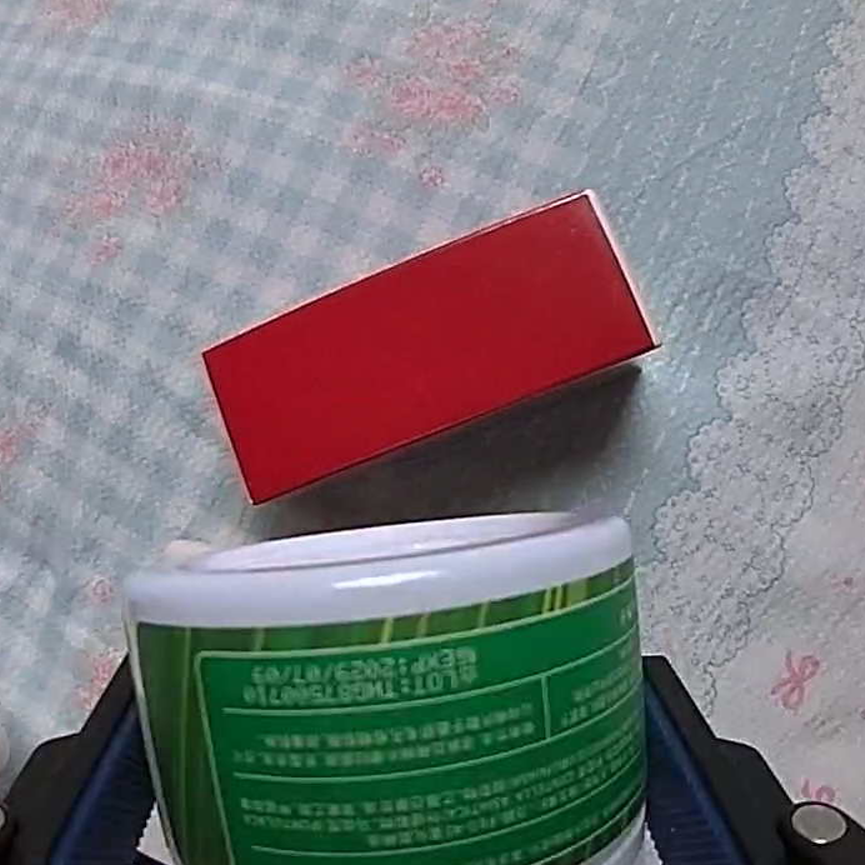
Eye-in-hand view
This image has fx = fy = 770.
In the real world, how wide is the red box in mm? Answer in JSON. -> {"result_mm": 41}
Determine the length of the red box. [mm] Answer in JSON. -> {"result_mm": 102}
Which is the closer of the two, the red box or the green label? Answer in JSON. -> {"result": "green label"}
